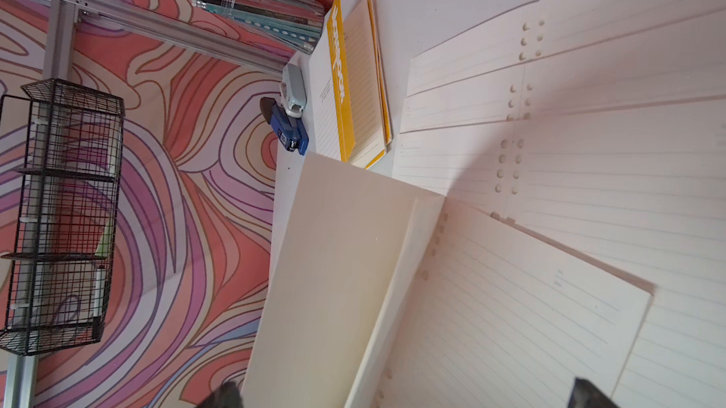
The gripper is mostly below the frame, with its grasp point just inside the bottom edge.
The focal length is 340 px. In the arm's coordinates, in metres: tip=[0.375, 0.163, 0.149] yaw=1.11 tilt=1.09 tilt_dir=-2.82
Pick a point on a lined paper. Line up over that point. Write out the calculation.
Lined paper: pixel (518, 318)
Spot straight below the gripper: (621, 351)
Gap right in the image ~ -0.060 m
Gap up in the image ~ 0.011 m
Image right, in the arm's axes = (cos(yaw), sin(yaw)) = (cos(1.11), sin(1.11)) = (0.445, 0.896)
Image up, in the arm's axes = (-sin(yaw), cos(yaw)) = (-0.896, 0.445)
Move = gap right * image right + gap up * image up = -0.060 * (0.445, 0.896) + 0.011 * (-0.896, 0.445) = (-0.037, -0.049) m
Target = tip + move = (0.375, 0.163) + (-0.037, -0.049) = (0.338, 0.114) m
Length of the move = sqrt((-0.037)**2 + (-0.049)**2) = 0.061 m
Lined up before moving (within 0.02 m)? 0.061 >= 0.02, so no
